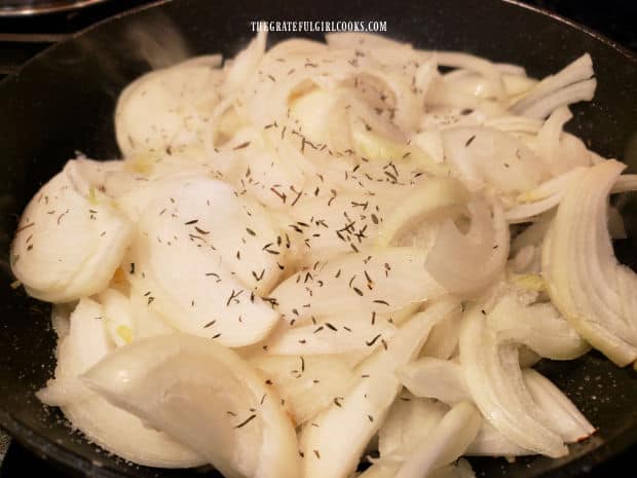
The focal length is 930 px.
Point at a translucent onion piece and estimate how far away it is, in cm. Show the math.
Pixel: (358, 286)
Edge pixels: (275, 298), (427, 273)
Span in the image = sqrt((427 - 275)^2 + (298 - 273)^2) = 154 px
Actual span: about 5.5 cm
Depth = focal length * actual span / span in the image = 930 * 5.5 / 154 = 33.2 cm
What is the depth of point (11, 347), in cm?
34.2
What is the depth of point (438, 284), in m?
0.329
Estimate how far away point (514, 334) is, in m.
0.333
